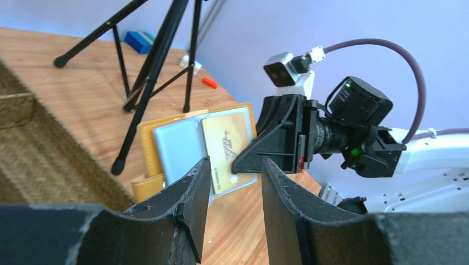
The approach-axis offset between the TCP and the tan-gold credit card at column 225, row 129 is 3.6 inches.
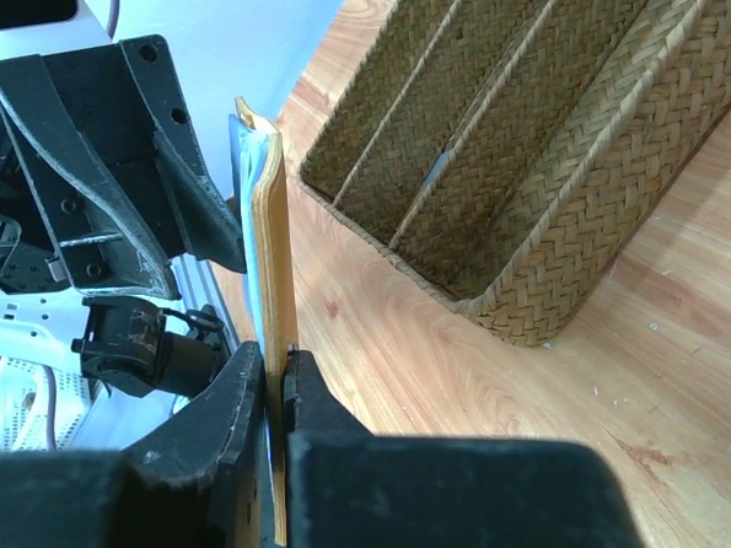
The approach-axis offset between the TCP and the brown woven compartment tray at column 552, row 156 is 7.4 inches.
